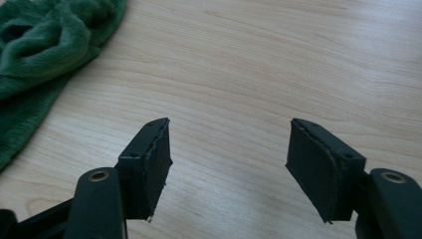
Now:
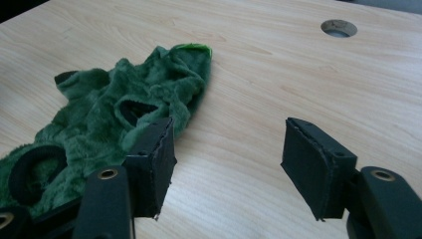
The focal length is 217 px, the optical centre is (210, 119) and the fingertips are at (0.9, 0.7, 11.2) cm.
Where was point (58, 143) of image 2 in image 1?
out of view
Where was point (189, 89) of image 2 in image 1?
[87, 4]
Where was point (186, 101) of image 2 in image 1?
[82, 16]
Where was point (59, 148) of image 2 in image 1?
out of view
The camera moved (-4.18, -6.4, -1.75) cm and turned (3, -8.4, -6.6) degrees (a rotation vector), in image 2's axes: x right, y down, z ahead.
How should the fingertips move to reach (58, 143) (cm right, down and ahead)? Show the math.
Match in image 1: out of view, so can't triangulate
Estimated depth ≈ 19.9 cm
Right of the camera ≈ -14.1 cm
Down from the camera ≈ 2.3 cm
From the fingertips = (right, down, depth) − fingertips = (-14.1, 2.3, 19.9) − (0.9, 0.7, 11.2) = (-15.0, 1.6, 8.7) cm
Is that point where the fingertips would close? no
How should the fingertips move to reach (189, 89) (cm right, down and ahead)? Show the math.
Match in image 1: (87, 4)
Lens distortion: small
Without the rotation = (87, 4) rotated by (-3, 8.4, 6.6) degrees = (140, 14)
Disparity in y = 14 − 89 = -75 px
Pixels from centre = 14 − 119 = -105 px
Depth = (focal length × move down − pixels from centre × move ahead) / disparity = (217 × (-6.4) − (-105) × (-1.75)) / (-75) = (-1388.8 − 183.75) / (-75) = -1572.55 / (-75) = 21.0 cm
Right of the camera = (x − centre x) × depth / focal length = (189 − 210) × 21.0 / 217 = -2.0 cm
Down from the camera = (y − centre y) × depth / focal length = (89 − 119) × 21.0 / 217 = -2.9 cm
From the fingertips = (right, down, depth) − fingertips = (-2.0, -2.9, 21.0) − (0.9, 0.7, 11.2) = (-2.9, -3.6, 9.8) cm
Is that point where the fingertips would close? no
